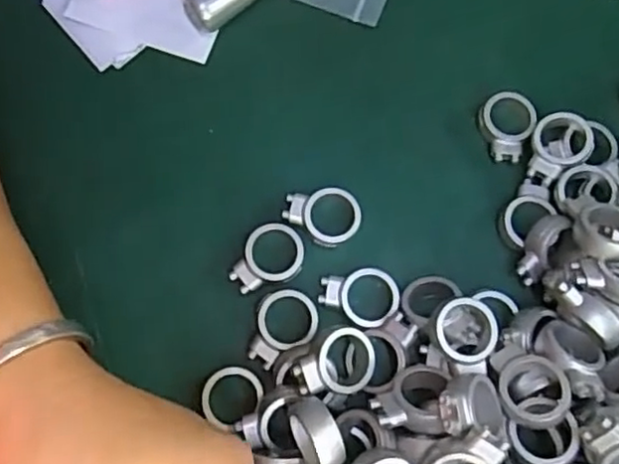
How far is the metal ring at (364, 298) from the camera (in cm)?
27.8
